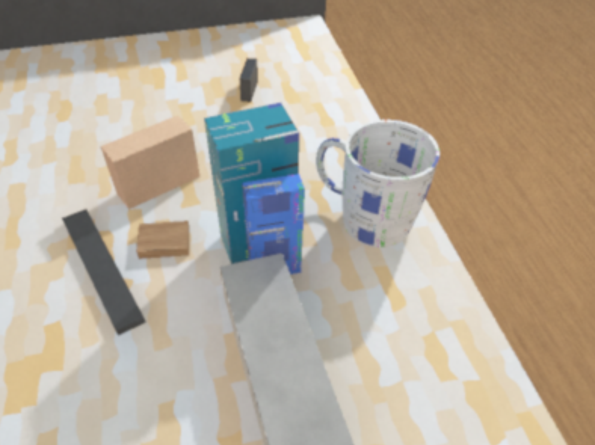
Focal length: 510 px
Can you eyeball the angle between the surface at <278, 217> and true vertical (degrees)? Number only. 0
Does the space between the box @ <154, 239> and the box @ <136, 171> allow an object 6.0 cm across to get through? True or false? false
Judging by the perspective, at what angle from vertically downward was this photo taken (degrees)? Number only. 43
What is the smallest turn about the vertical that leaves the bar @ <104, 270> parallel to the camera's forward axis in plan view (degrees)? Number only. 34
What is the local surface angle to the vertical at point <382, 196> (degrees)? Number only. 1
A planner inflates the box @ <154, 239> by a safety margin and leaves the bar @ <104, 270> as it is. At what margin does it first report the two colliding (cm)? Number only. 2.5
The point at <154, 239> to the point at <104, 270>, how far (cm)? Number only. 6.5
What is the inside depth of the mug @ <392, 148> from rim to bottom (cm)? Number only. 11.0
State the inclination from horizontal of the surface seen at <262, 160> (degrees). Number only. 90
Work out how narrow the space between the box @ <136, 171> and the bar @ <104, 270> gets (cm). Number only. 4.3
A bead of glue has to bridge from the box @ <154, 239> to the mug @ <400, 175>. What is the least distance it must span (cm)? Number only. 16.5
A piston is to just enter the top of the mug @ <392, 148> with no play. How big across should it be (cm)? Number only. 9.1
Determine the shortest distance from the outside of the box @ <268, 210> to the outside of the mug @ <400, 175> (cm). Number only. 6.6
